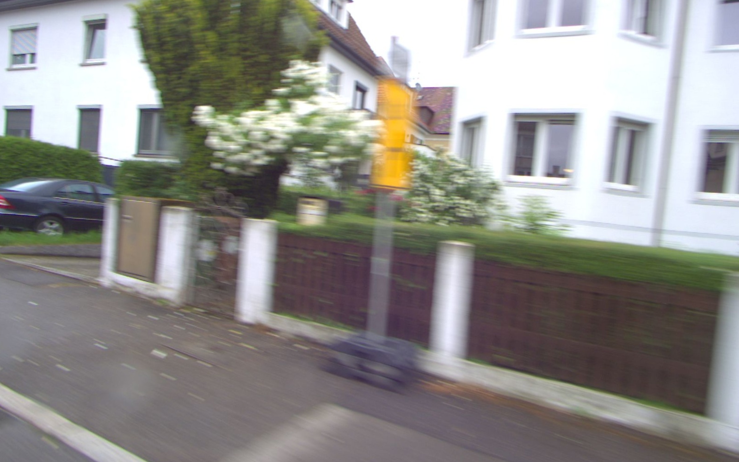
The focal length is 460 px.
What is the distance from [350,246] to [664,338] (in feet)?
9.48

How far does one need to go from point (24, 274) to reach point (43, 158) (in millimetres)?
5904

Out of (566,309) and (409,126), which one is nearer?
(566,309)

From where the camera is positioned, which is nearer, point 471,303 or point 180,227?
point 471,303

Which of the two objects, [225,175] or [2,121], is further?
[2,121]

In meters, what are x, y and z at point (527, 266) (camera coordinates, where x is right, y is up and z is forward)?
(1.37, -0.30, 3.89)

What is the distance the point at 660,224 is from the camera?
9.75 metres

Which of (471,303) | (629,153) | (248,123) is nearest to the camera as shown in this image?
(471,303)

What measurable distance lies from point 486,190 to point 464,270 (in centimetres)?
602

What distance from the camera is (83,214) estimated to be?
1067 centimetres

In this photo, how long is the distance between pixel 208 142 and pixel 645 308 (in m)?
5.83

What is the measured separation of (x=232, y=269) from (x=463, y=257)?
3.82 meters

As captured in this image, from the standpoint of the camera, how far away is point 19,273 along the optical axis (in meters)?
7.52

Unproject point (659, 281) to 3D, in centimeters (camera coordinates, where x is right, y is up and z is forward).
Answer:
(223, -37, 340)

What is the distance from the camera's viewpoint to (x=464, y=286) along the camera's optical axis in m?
4.20

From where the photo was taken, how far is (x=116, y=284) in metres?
6.61

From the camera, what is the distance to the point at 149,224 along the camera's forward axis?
20.5 ft

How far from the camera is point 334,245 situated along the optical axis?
16.0ft

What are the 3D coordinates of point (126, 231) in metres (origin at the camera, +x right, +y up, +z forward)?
(-3.36, 0.00, 6.51)

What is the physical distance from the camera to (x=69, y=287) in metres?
6.80

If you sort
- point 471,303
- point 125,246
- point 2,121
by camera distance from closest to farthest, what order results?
point 471,303 < point 125,246 < point 2,121

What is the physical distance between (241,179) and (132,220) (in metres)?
1.57

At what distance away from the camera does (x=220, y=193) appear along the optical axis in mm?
5916
